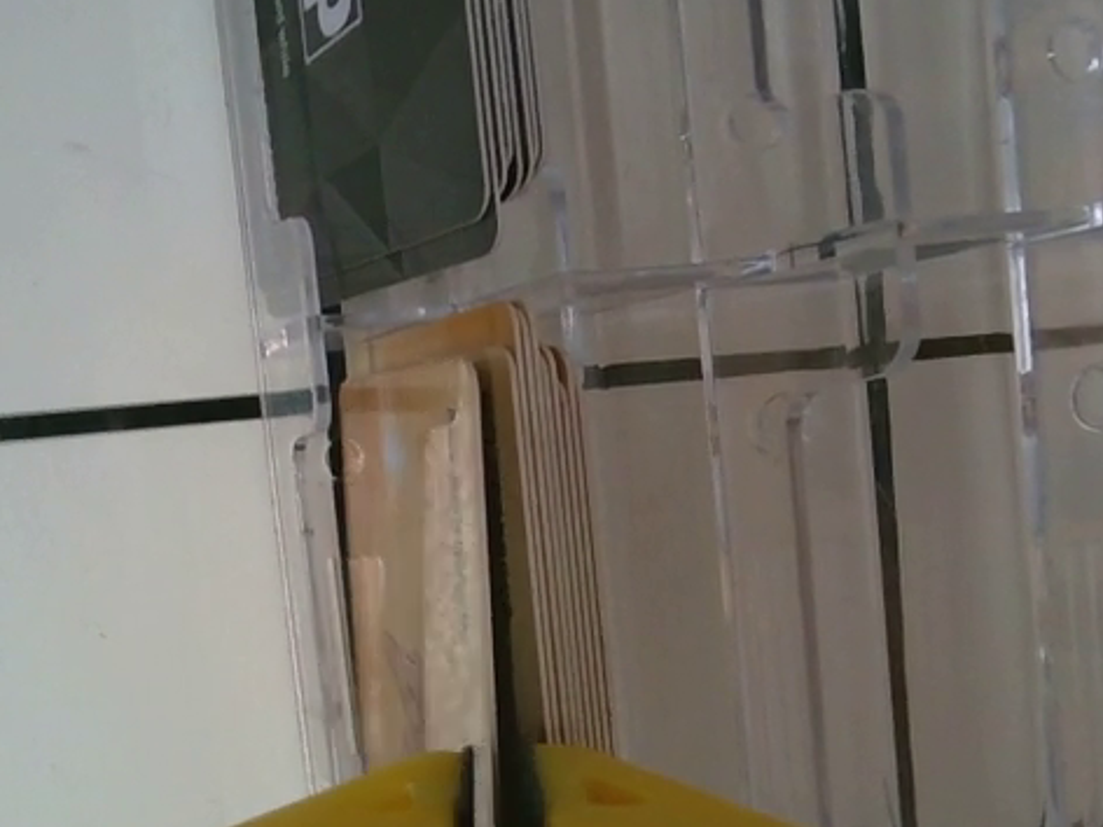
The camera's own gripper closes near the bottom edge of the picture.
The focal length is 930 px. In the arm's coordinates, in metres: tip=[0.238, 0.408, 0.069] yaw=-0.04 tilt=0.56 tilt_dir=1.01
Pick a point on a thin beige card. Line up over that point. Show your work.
Thin beige card: pixel (489, 706)
Going straight down, the gripper lands at: (497, 794)
Gap right in the image ≈ 0.000 m
Gap up in the image ≈ 0.008 m
Image right, in the arm's axes = (cos(yaw), sin(yaw)) = (cos(-0.04), sin(-0.04)) = (0.999, -0.040)
Image up, in the arm's axes = (-sin(yaw), cos(yaw)) = (0.040, 0.999)
Move = gap right × image right + gap up × image up = 0.000 × (0.999, -0.040) + 0.008 × (0.040, 0.999) = (0.000, 0.008) m
Goal = tip + move = (0.238, 0.408) + (0.000, 0.008) = (0.238, 0.416) m
Length of the move = √(0.000² + 0.008²) = 0.008 m
Lined up already (within 0.02 m)? 0.008 < 0.02, so yes
